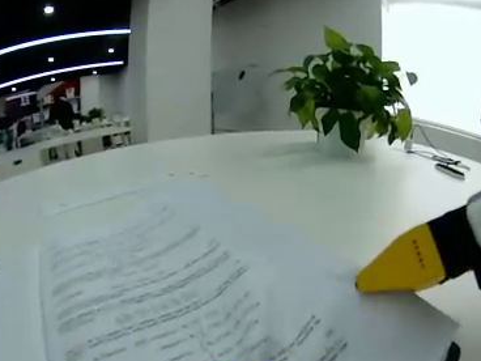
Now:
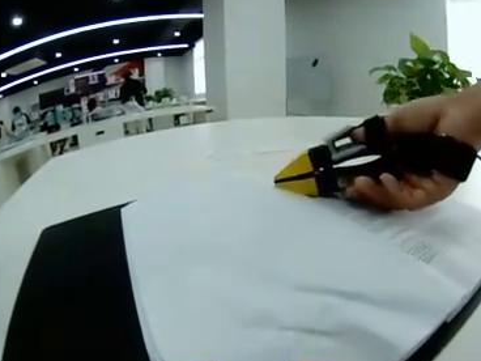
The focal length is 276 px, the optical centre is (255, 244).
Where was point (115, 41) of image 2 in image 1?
[50, 59]
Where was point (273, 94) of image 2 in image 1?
[198, 111]
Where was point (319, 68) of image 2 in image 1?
[246, 81]
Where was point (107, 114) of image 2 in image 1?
[36, 138]
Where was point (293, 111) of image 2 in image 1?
[219, 128]
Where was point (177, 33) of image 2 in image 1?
[110, 49]
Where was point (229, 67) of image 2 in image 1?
[151, 84]
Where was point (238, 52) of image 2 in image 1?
[161, 69]
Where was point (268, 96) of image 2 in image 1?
[192, 113]
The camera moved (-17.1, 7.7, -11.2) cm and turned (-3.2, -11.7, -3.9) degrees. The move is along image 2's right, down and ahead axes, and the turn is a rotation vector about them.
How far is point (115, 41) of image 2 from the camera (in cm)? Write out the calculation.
Same point in image 1: (50, 59)
Lens distortion: too large to triangulate
Depth by eye ≈ 438.4 cm
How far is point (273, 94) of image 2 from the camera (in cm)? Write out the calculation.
Same point in image 1: (198, 111)
Lens distortion: too large to triangulate
Depth by eye ≈ 274.8 cm
